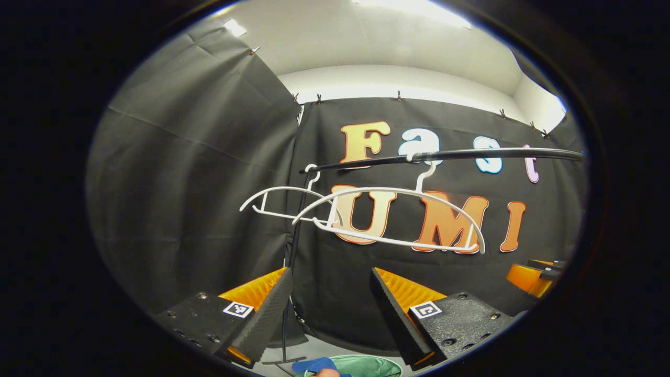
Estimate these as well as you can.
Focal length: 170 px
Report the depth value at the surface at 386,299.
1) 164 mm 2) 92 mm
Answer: 2)
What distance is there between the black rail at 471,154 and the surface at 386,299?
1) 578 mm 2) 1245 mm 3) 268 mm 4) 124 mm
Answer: 3)
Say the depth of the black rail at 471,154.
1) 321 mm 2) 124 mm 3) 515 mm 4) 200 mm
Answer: 4)
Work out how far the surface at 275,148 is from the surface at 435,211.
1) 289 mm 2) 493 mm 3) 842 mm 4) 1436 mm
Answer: 3)
